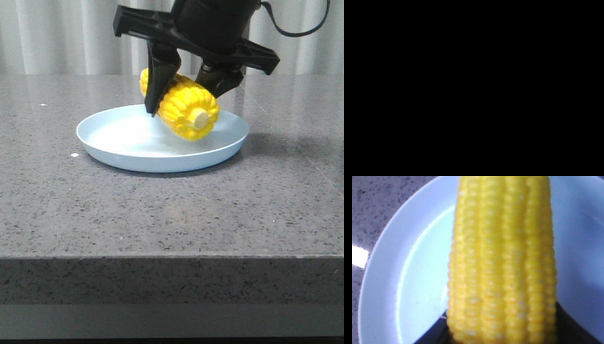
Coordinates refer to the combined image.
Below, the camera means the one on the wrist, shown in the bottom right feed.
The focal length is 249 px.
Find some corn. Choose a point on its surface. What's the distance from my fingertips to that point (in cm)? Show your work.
Where the fingertips would meet: pixel (505, 326), depth ≈ 11.7 cm
Corn: pixel (503, 258), depth ≈ 9.1 cm
Forward = object depth − fingertip depth = 9.1 − 11.7 = -2.6 cm
Right of the fingertips ≈ -0.1 cm
Down from the fingertips ≈ -3.2 cm
Straight-line distance = √(forward² + right² + down²) = √((-2.6)² + (-0.1)² + (-3.2)²) = 4.1 cm
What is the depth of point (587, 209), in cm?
14.6
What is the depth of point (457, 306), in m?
0.093
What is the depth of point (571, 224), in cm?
15.0
